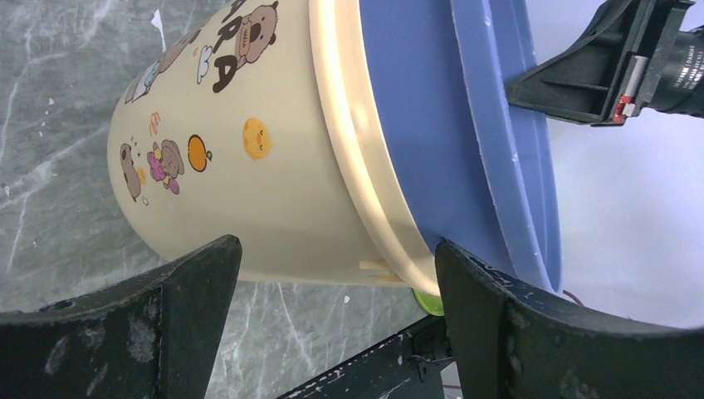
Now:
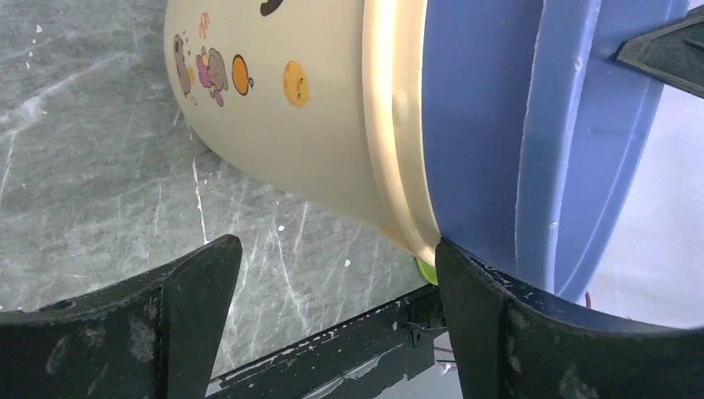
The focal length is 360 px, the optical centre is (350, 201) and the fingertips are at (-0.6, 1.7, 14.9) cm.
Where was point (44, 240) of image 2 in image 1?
[52, 296]
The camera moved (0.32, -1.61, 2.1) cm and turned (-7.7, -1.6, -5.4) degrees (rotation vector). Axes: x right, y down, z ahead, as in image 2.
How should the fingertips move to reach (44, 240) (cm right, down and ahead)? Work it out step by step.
Match in image 1: (52, 296)
Lens distortion: small
Without the rotation = (52, 296) rotated by (7.7, 1.6, 5.4) degrees = (69, 218)
Disparity in x = 69 - 44 = 25 px
Pixels from centre = 69 - 350 = -281 px
Depth = (focal length · move right - pixels from centre · move ahead) / disparity = (360 · 0.32 - (-281) · 2.1) / 25 = (115.2 - (-590.1)) / 25 = 705.3 / 25 = 28.2 cm
Right of the camera ≈ -24.4 cm
Down from the camera ≈ 3.1 cm
From the fingertips = (right, down, depth) - fingertips = (-24.4, 3.1, 28.2) - (-0.6, 1.7, 14.9) = (-23.8, 1.4, 13.3) cm
Between the fingers? no
